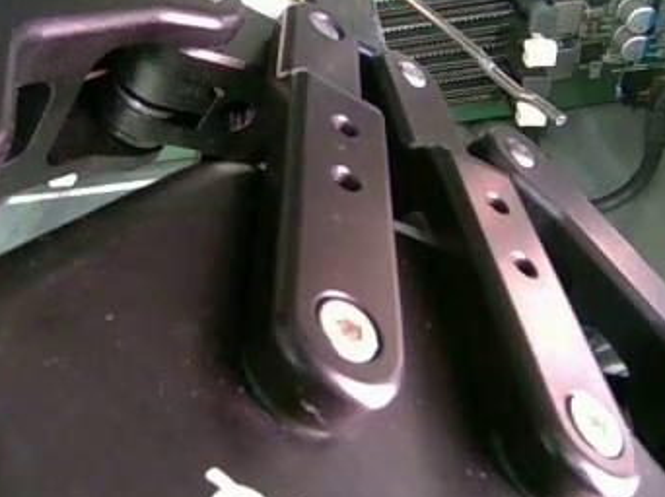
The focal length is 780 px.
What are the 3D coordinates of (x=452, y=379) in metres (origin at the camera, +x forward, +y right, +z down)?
(0.077, 0.011, 0.012)

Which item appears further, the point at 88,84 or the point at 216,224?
the point at 88,84

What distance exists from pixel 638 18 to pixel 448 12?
52mm

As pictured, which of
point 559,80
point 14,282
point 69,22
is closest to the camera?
point 14,282

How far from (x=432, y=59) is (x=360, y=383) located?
0.606 ft

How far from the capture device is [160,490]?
5.2 cm

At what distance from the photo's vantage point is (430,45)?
228 mm

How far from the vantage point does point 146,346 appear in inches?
2.38

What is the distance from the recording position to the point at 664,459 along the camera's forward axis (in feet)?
0.30

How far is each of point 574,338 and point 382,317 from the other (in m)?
0.02

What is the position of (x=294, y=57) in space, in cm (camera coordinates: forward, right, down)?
(10.2, -0.5, -2.5)

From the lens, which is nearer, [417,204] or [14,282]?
[14,282]

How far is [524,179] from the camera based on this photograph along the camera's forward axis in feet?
0.36

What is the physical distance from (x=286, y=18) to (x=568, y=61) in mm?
145

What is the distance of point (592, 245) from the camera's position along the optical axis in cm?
10.6

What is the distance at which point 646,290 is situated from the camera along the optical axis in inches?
4.04

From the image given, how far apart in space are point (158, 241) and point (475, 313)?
0.03 metres

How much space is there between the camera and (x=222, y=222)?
0.252 ft

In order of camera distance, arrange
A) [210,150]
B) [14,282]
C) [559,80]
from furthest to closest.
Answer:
[559,80]
[210,150]
[14,282]

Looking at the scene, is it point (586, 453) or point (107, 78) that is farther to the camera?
point (107, 78)

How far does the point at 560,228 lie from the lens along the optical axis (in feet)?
0.35

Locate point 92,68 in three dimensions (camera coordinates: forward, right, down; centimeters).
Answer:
(9.3, -3.0, -2.2)

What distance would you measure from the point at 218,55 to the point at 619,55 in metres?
0.17
